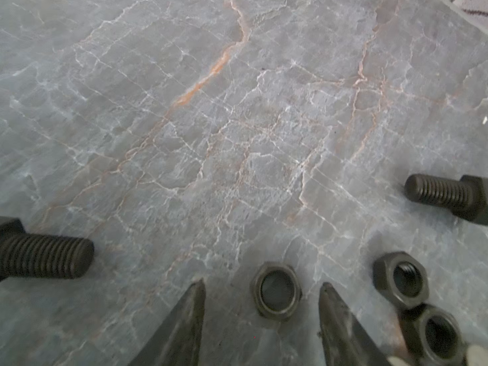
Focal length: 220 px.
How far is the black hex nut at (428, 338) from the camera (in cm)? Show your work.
Physical size ≈ 2.3 cm
Endpoints: (407, 346), (458, 328)
Size in pixels = sqrt((458 - 407)^2 + (346 - 328)^2) = 54 px
Distance = focal length * physical size / size in pixels = 220 * 2.3 / 54 = 9.4 cm
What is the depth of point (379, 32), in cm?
19.3
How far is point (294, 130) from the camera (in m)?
0.144
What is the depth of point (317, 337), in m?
0.101
